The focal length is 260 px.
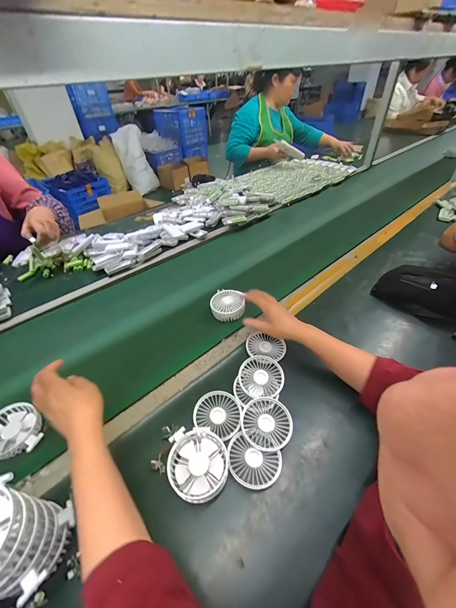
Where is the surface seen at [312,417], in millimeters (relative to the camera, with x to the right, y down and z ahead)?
(157, 211, 475)

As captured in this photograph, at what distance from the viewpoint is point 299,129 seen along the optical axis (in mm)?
1478

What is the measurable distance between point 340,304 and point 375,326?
0.098m

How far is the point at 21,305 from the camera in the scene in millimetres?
700

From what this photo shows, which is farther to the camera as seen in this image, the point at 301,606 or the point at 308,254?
the point at 308,254

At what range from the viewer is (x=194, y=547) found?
35.4cm

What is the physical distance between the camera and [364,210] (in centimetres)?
112.4

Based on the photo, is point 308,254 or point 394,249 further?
point 308,254

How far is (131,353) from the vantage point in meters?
0.712

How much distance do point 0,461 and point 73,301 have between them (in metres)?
0.410

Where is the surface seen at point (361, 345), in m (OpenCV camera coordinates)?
(0.314, 0.097, 0.601)

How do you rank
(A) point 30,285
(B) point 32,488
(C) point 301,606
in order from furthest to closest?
(A) point 30,285 → (B) point 32,488 → (C) point 301,606

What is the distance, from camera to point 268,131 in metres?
1.322

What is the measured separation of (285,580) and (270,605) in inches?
1.17

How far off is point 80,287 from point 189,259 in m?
0.348

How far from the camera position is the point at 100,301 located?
0.732 m

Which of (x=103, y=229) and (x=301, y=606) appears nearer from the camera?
(x=301, y=606)

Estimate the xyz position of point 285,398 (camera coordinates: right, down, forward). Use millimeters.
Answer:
(111, 182, 494)

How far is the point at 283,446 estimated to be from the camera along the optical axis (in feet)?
1.423

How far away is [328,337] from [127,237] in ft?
2.401

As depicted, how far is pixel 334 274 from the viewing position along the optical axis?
2.549 ft

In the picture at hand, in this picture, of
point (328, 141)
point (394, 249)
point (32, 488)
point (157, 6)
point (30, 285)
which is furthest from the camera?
point (328, 141)

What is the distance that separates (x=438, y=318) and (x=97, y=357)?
2.808 ft
